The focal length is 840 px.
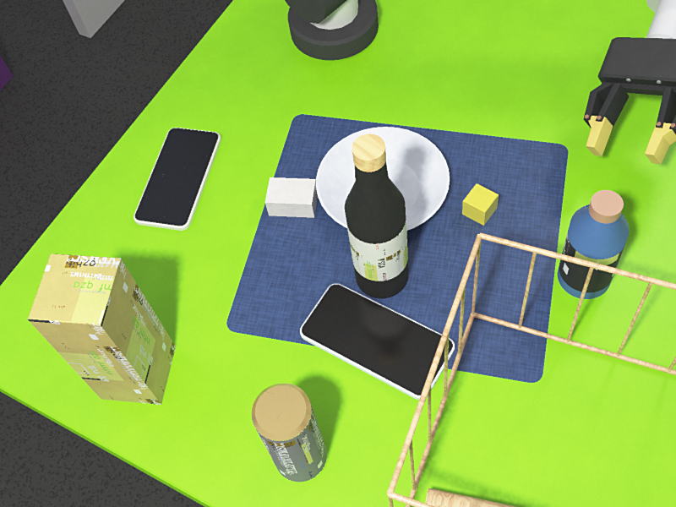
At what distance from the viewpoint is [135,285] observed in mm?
794

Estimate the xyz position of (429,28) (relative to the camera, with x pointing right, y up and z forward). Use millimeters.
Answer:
(124, 305, 1131)

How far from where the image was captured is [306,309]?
0.926m

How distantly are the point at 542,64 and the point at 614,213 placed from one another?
35.6cm

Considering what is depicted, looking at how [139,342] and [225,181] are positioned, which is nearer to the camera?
[139,342]

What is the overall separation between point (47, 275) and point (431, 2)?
672mm

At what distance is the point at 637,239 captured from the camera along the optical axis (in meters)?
0.932

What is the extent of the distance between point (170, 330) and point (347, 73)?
0.418 metres

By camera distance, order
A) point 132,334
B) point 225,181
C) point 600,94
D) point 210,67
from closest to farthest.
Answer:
point 132,334 < point 600,94 < point 225,181 < point 210,67

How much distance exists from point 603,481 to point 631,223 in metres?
0.300

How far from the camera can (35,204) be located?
1878 millimetres

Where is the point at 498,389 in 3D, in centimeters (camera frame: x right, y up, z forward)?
(16.5, -14.0, 85.7)

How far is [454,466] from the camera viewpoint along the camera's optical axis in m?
0.821

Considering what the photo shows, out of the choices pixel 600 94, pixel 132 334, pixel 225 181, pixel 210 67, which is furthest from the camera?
pixel 210 67

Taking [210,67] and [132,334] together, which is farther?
[210,67]

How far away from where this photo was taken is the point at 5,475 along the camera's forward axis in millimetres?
1555

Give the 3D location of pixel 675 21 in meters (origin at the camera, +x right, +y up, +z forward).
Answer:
(0.359, 0.247, 0.889)

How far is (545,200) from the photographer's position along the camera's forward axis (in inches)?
38.16

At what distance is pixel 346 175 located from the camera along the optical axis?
1008mm

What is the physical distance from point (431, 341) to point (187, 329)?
270mm

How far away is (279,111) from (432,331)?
372 millimetres

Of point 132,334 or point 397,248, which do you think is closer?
point 132,334

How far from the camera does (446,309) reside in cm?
90.9
